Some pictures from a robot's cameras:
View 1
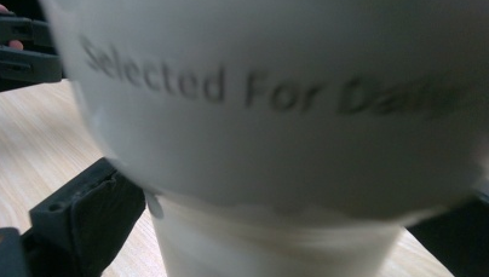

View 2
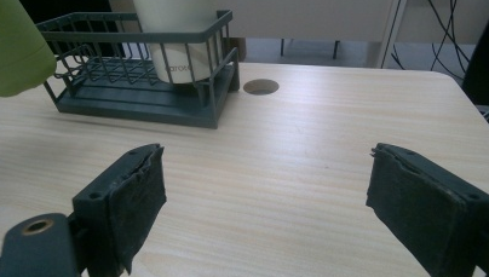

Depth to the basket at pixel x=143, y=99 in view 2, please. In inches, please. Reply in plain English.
Measured from the camera, the basket at pixel x=143, y=99 in view 2 is 12.7 inches away.
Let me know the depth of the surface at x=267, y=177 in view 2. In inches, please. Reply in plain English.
The camera sees the surface at x=267, y=177 in view 2 at a depth of 9.2 inches.
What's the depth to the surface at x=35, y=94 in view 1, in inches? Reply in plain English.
The estimated depth of the surface at x=35, y=94 in view 1 from the camera is 18.5 inches.
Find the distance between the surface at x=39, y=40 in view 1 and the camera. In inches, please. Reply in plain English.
The z-distance from the camera to the surface at x=39, y=40 in view 1 is 10.6 inches.
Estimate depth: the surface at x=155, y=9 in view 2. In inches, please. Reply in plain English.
The surface at x=155, y=9 in view 2 sits 9.4 inches from the camera.
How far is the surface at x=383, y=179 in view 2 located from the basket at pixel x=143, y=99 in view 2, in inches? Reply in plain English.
A straight line from the surface at x=383, y=179 in view 2 to the basket at pixel x=143, y=99 in view 2 would be 11.6 inches long.
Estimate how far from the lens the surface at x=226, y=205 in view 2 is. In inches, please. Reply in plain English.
The photo places the surface at x=226, y=205 in view 2 at a depth of 8.2 inches.
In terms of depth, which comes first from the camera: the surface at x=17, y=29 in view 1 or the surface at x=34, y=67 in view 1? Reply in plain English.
Between the surface at x=17, y=29 in view 1 and the surface at x=34, y=67 in view 1, the lens is nearest to the surface at x=34, y=67 in view 1.
